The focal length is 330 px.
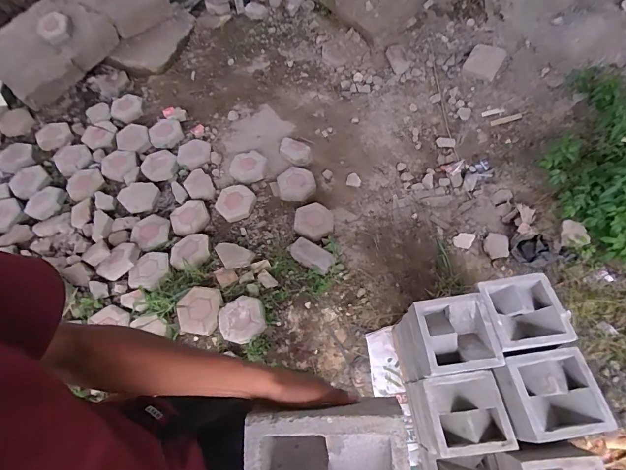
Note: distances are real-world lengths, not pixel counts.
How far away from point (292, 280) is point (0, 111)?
6.931ft

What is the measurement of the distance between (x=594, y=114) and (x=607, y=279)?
0.898 m

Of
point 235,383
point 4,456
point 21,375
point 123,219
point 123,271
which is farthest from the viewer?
point 123,219

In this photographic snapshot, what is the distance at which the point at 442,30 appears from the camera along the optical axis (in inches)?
93.04

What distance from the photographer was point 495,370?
93.9 centimetres

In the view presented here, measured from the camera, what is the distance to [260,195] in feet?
5.964

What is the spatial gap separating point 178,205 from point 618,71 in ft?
8.096

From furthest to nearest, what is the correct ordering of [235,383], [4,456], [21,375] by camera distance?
[235,383] > [21,375] > [4,456]

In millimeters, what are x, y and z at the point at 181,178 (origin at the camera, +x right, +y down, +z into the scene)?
(-760, -325, 1922)

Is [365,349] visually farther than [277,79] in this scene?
No

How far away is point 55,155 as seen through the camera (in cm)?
199.1

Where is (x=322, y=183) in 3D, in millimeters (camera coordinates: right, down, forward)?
(52, -295, 1907)

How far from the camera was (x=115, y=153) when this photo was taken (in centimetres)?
196.5

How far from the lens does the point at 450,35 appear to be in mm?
2381

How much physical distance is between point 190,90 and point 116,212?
0.999 meters

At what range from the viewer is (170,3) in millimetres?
2256

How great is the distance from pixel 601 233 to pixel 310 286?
1.239 metres

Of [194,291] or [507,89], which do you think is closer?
[194,291]

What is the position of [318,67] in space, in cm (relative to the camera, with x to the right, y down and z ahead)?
(3.9, -116.3, 230.9)

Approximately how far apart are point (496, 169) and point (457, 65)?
879 mm

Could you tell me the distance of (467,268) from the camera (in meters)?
1.488

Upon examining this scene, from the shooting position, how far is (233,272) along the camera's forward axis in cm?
158.0
